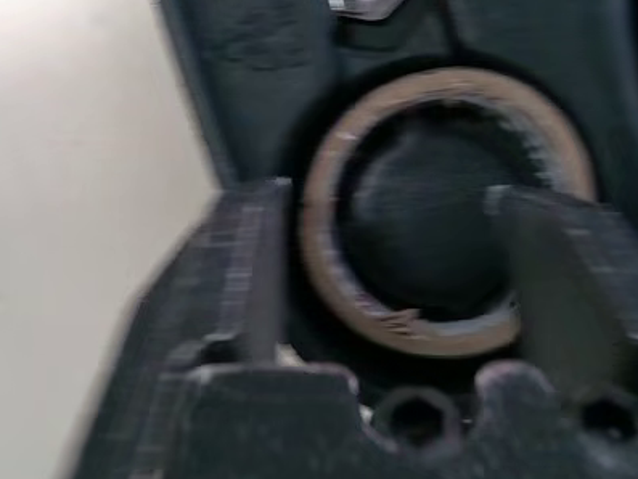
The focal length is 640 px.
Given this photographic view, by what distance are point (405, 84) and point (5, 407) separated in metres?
0.113

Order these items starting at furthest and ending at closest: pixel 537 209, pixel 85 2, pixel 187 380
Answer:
pixel 85 2 → pixel 537 209 → pixel 187 380

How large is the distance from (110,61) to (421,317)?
87 mm

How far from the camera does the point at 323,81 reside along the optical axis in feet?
0.353

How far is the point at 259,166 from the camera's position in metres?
0.108

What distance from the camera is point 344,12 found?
0.107 meters

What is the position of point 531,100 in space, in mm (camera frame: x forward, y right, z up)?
(106, 37, 24)

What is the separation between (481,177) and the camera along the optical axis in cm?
11.1

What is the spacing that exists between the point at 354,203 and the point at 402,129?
16 mm

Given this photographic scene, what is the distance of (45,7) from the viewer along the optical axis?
0.140 meters

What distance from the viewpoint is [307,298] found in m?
0.115

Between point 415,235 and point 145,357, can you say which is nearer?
point 145,357

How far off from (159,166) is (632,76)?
95mm

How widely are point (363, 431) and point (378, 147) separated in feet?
0.212

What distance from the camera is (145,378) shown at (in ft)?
0.228

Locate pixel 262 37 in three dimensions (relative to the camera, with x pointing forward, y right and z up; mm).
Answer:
(106, -10, 35)

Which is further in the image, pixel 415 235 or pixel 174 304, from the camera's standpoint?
pixel 415 235

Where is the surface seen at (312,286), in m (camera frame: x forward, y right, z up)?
(0.114, -0.001, -0.008)

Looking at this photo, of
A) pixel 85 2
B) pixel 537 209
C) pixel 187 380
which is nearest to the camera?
pixel 187 380

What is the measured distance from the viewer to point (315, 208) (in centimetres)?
11.2

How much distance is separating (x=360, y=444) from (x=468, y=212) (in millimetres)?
64

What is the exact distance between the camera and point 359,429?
5.8cm
